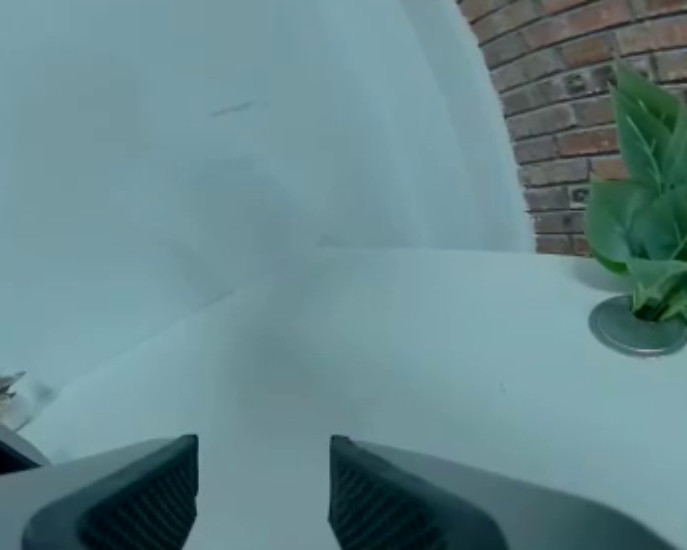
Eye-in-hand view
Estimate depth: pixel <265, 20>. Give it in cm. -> 50.1
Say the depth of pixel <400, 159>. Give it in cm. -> 70.5
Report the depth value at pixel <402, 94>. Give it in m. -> 0.619
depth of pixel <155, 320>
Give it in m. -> 0.424
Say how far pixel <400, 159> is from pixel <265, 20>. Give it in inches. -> 16.7
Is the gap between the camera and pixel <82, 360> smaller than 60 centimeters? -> Yes.
